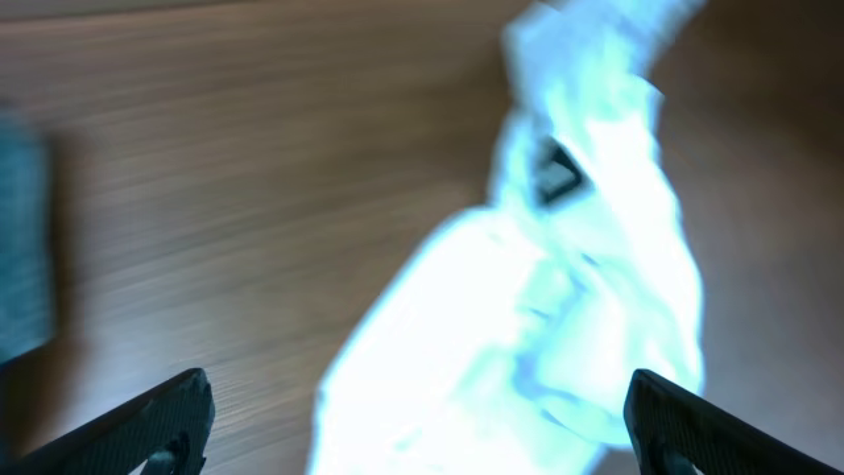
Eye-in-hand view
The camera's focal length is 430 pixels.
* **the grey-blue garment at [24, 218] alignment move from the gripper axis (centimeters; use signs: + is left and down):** (28.7, 4.9)
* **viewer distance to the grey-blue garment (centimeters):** 30.5
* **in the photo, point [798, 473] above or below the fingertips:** below
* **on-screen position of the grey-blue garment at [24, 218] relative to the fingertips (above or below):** above
